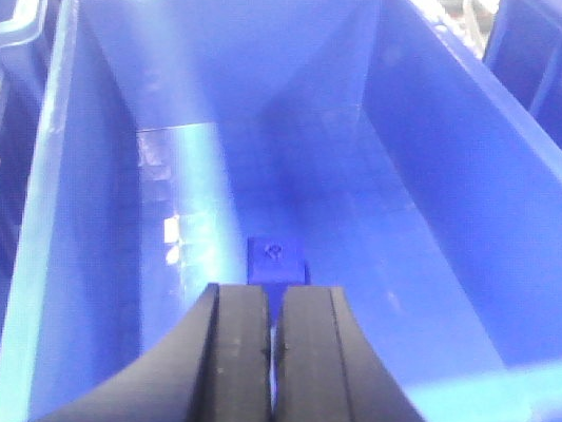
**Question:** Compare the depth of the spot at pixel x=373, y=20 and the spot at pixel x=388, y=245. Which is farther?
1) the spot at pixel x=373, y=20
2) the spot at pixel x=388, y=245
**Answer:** 1) the spot at pixel x=373, y=20

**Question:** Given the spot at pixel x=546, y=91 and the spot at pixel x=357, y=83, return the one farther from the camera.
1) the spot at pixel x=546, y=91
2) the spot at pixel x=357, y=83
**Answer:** 2) the spot at pixel x=357, y=83

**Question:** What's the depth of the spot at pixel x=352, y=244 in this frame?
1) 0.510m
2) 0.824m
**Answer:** 1) 0.510m

